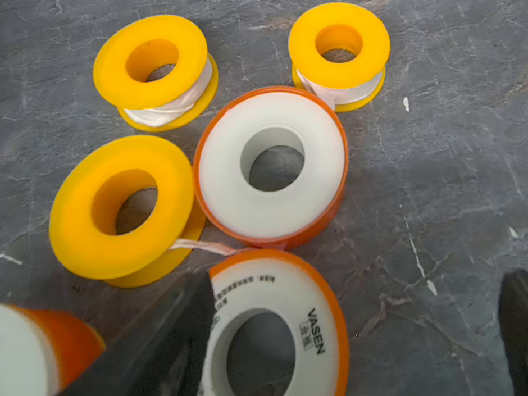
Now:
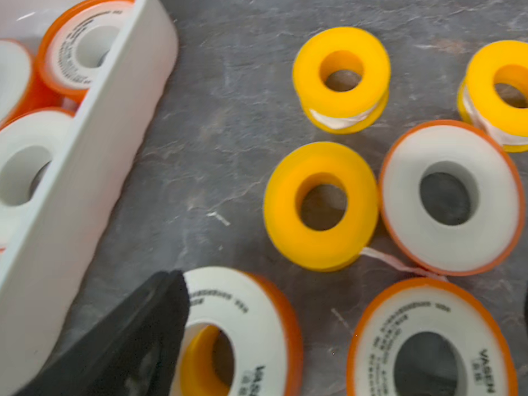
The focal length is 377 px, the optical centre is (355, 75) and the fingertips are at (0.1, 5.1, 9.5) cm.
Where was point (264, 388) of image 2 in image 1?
out of view
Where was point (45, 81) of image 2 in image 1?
out of view
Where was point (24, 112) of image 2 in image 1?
out of view
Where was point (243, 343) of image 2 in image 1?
out of view
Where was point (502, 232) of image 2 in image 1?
[329, 184]
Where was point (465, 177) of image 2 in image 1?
[296, 142]
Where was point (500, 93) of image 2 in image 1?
[327, 54]
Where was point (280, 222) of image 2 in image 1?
[70, 236]
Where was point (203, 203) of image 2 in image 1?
out of view
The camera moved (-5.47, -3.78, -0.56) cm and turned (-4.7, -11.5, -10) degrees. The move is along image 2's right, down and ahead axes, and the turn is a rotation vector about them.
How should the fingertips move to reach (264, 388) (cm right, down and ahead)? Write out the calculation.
Match in image 1: out of view, so can't triangulate
Depth by eye ~ 14.0 cm
Right of the camera ~ -3.4 cm
Down from the camera ~ 10.9 cm
From the fingertips = (right, down, depth) - fingertips = (-3.4, 10.9, 14.0) - (0.1, 5.1, 9.5) = (-3.5, 5.8, 4.5) cm
Between the fingers? no
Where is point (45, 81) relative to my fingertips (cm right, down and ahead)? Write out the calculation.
Match in image 1: out of view, so can't triangulate
Depth by eye ~ 22.6 cm
Right of the camera = (x - centre x) * depth / focal length = (45 - 355) * 22.6 / 377 = -18.6 cm
Down from the camera = (y - centre y) * depth / focal length = (81 - 75) * 22.6 / 377 = 0.4 cm
From the fingertips = (right, down, depth) - fingertips = (-18.6, 0.4, 22.6) - (0.1, 5.1, 9.5) = (-18.7, -4.7, 13.1) cm
Between the fingers? no
